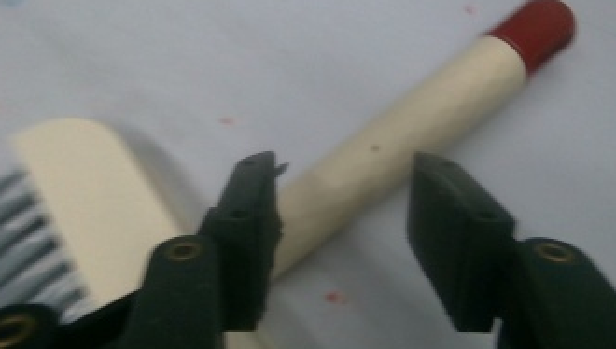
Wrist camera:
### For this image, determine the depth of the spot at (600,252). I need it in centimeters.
12.7

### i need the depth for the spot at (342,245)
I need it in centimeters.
13.4

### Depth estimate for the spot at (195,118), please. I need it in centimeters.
15.7

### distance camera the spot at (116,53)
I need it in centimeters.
17.2

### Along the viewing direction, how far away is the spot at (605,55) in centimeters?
15.3

